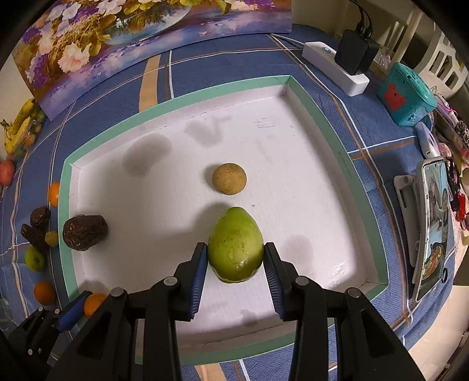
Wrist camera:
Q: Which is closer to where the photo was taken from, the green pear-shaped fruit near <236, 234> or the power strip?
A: the green pear-shaped fruit
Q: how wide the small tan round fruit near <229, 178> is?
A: 28 millimeters
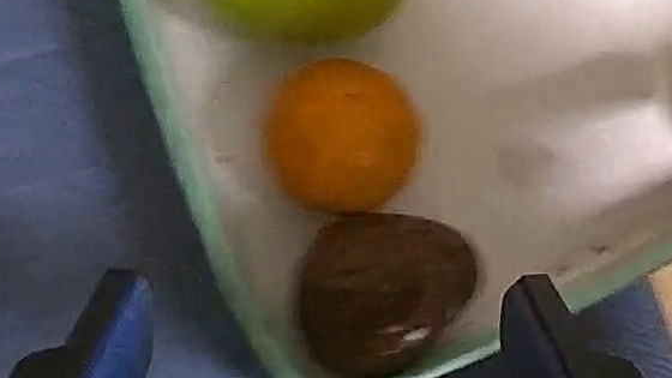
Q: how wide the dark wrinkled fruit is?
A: 34 millimeters
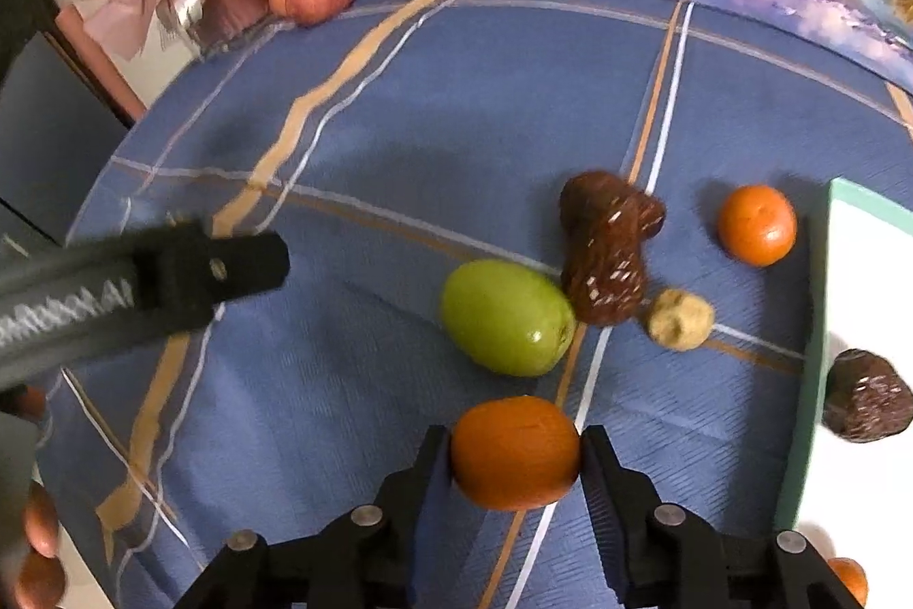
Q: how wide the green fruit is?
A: 50 millimeters
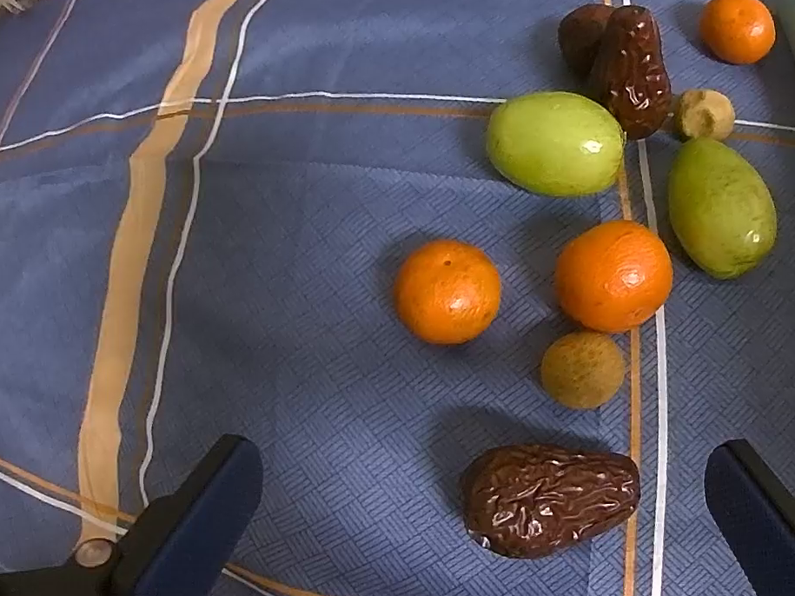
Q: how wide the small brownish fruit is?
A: 26 millimeters
